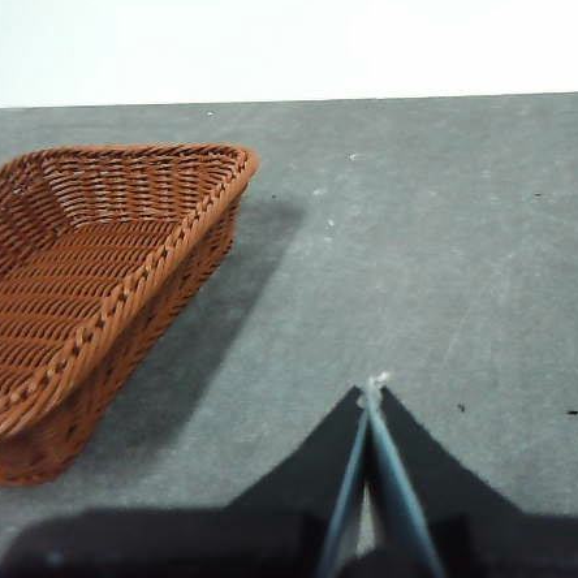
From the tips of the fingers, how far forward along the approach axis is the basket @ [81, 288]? approximately 24.9 centimetres
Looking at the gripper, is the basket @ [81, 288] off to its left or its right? left
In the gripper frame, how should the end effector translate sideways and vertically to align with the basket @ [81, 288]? left: 19.5 centimetres; down: 7.2 centimetres
